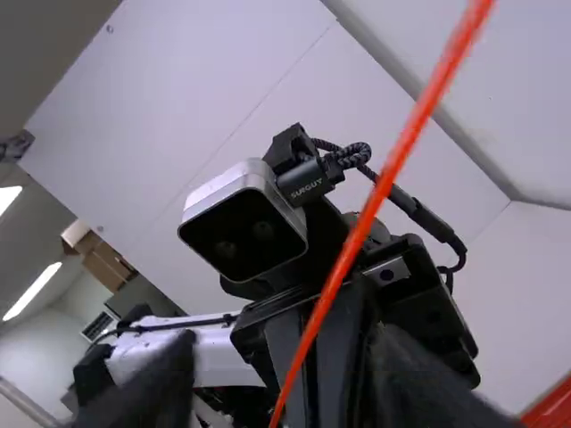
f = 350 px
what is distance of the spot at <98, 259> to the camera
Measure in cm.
It's roughly 290 cm from the lens.
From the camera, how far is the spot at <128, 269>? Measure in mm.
Maybe 2894 mm.
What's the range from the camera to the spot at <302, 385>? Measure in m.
Around 0.12 m.
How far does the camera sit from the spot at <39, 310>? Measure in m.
4.44 m.
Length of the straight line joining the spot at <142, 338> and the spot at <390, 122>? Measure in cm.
That's roughly 72 cm.
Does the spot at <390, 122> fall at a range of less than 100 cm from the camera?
yep
